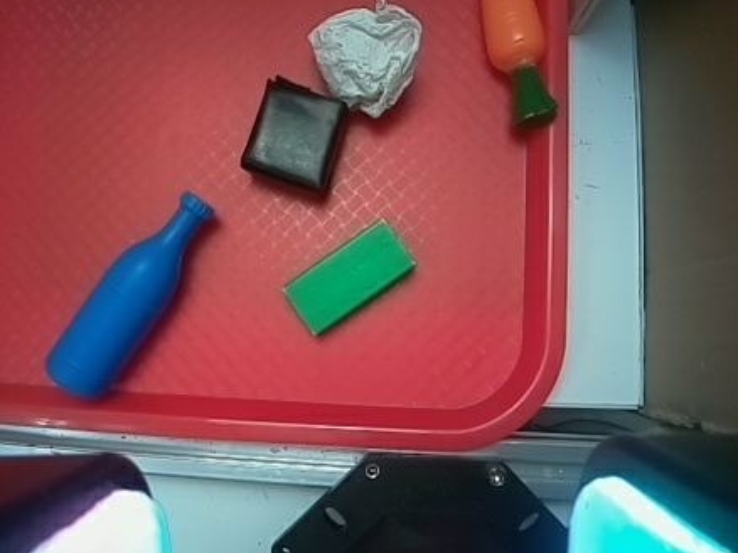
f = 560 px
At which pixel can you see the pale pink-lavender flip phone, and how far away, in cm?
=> The camera can't see the pale pink-lavender flip phone from here.
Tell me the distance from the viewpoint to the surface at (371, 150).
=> Depth: 29 cm.
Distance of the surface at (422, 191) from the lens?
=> I'd estimate 29 cm.
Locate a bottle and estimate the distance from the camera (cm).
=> (128, 297), 26 cm
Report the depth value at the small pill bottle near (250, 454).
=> I can't spot any small pill bottle.
